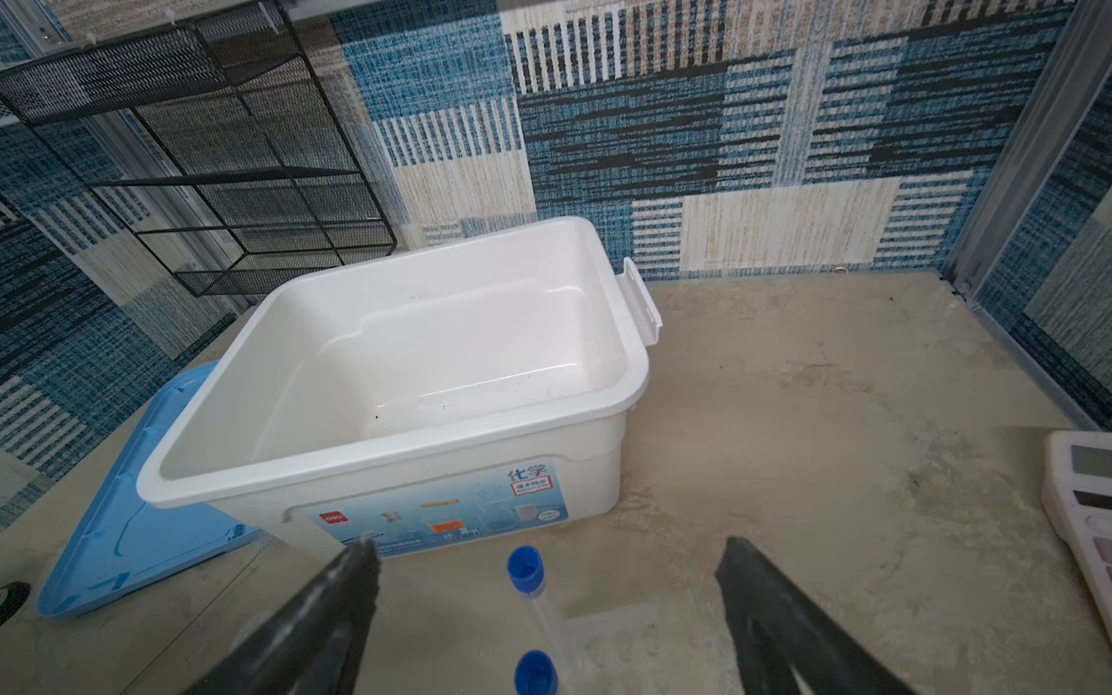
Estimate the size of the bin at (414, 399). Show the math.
Physical span ~ 32.2 cm
Opposite edges: (145, 462), (645, 351)
Apparent span = sqrt((645 - 145)**2 + (462 - 351)**2) = 512 px
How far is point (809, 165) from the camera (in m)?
0.489
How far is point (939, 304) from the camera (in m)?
0.460
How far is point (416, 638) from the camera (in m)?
0.308
